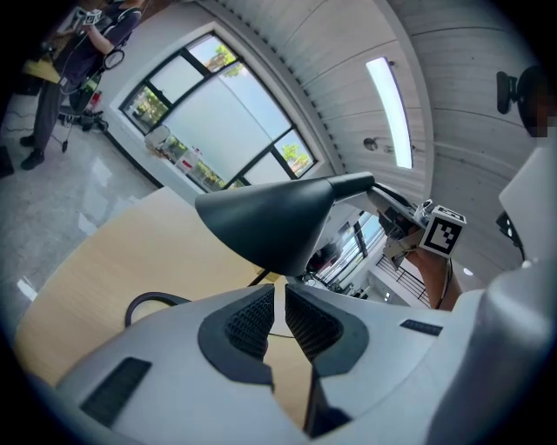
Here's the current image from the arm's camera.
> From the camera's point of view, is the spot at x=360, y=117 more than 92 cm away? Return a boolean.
true
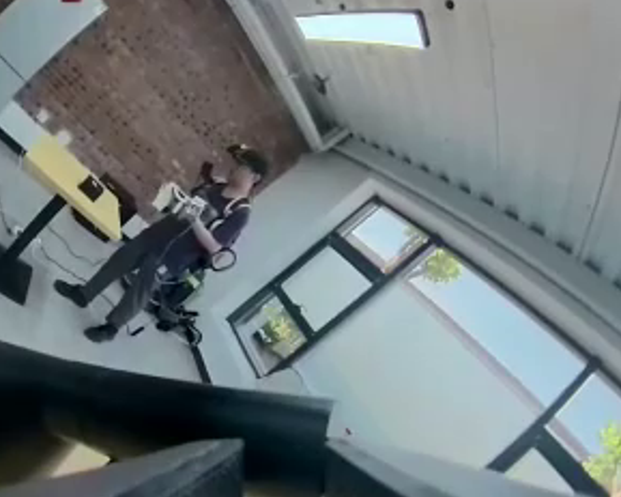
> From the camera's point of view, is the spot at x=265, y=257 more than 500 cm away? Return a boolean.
false
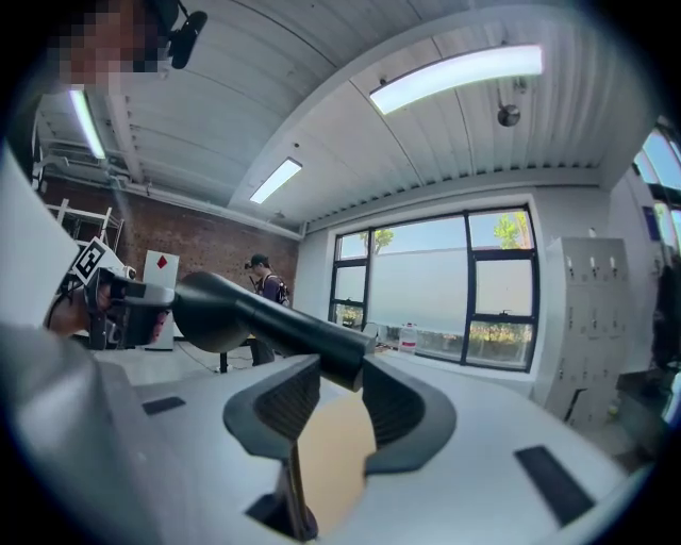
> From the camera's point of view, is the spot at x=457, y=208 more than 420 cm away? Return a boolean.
false
